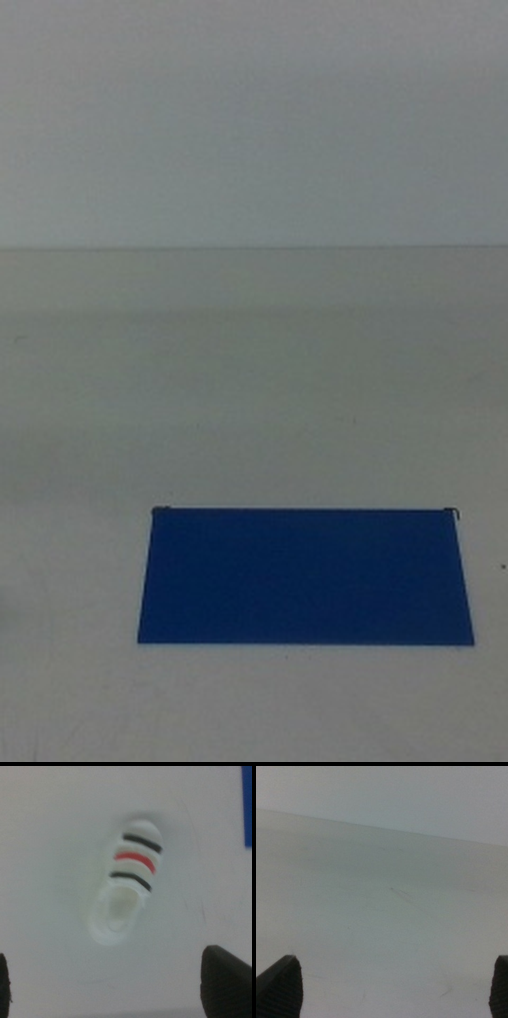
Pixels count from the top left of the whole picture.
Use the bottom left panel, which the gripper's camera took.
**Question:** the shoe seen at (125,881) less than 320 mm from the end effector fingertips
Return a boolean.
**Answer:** True

